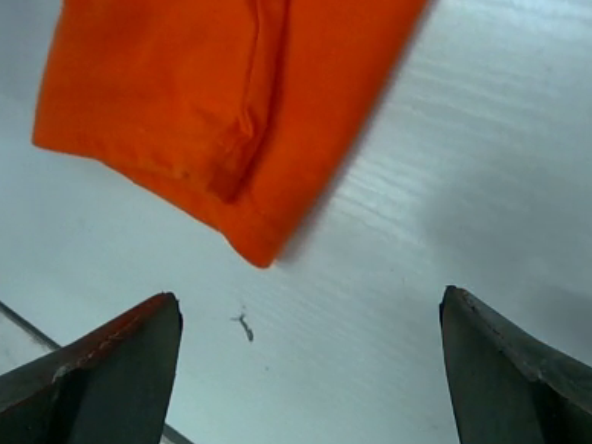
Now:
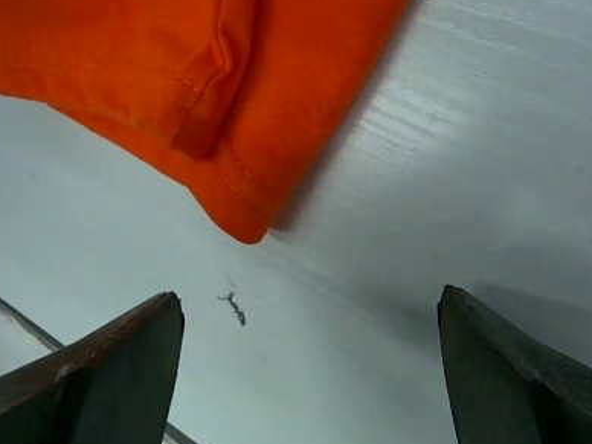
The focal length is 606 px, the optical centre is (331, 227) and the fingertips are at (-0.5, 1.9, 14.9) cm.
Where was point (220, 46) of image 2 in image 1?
[245, 120]
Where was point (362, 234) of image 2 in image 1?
[348, 263]
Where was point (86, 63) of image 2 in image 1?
[140, 131]
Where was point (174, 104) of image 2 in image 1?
[208, 160]
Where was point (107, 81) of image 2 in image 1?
[156, 144]
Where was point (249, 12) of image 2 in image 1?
[267, 98]
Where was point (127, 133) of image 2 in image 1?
[168, 184]
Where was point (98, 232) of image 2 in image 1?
[133, 267]
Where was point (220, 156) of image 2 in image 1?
[242, 200]
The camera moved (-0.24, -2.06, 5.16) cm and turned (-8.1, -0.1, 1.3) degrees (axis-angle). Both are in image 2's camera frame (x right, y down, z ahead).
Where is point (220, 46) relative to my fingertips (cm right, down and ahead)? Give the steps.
Same point in image 1: (245, 120)
Lens distortion: small
Corrected for the turn = (245, 120) rotated by (8.1, 0.1, -1.3) degrees = (240, 31)
Parallax in x = 240 - 220 = 20 px
Pixels from centre = 240 - 331 = -91 px
Depth = (focal length · move right - pixels from centre · move ahead) / parallax = (606 · (-0.24) - (-91) · 5.16) / 20 = (-145.44 - (-469.56)) / 20 = 324.12 / 20 = 16.2 cm
Right of the camera = (x - centre x) · depth / focal length = (220 - 331) · 16.2 / 606 = -3.0 cm
Down from the camera = (y - centre y) · depth / focal length = (46 - 227) · 16.2 / 606 = -4.8 cm
Offset = (right, down, depth) - fingertips = (-3.0, -4.8, 16.2) - (-0.5, 1.9, 14.9) = (-2.5, -6.7, 1.3) cm
Between the fingers? no
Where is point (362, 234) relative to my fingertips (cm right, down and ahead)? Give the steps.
Same point in image 1: (348, 263)
Lens distortion: small
Corrected for the turn = (348, 263) rotated by (8.1, 0.1, -1.3) degrees = (349, 177)
Parallax in y = 177 - 234 = -57 px
Pixels from centre = 177 - 227 = -50 px
Depth = (focal length · move down - pixels from centre · move ahead) / parallax = (606 · (-2.06) - (-50) · 5.16) / (-57) = (-1248.36 - (-258)) / (-57) = -990.36 / (-57) = 17.4 cm
Right of the camera = (x - centre x) · depth / focal length = (362 - 331) · 17.4 / 606 = 0.9 cm
Down from the camera = (y - centre y) · depth / focal length = (234 - 227) · 17.4 / 606 = 0.2 cm
Offset = (right, down, depth) - fingertips = (0.9, 0.2, 17.4) - (-0.5, 1.9, 14.9) = (1.4, -1.7, 2.5) cm
Between the fingers? no
